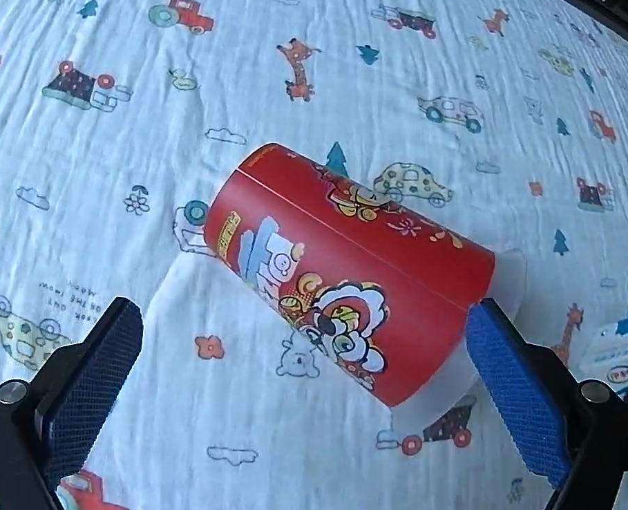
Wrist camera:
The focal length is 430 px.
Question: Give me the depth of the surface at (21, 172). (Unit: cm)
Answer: about 18.6 cm

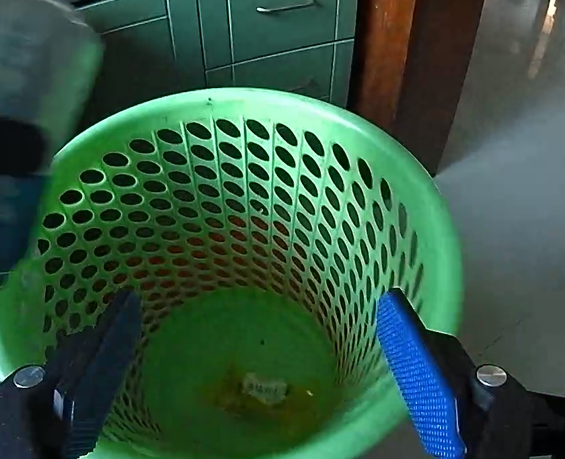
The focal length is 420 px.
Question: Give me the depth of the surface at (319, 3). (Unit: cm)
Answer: about 82.0 cm

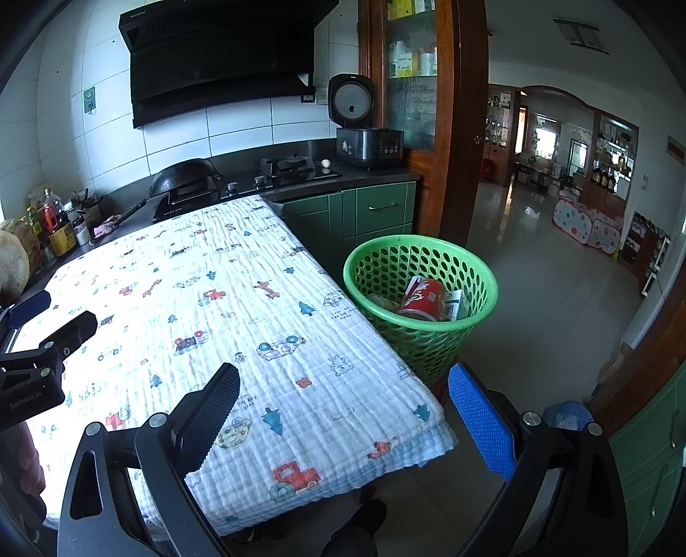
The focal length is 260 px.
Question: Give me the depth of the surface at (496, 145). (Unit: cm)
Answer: about 387.4 cm

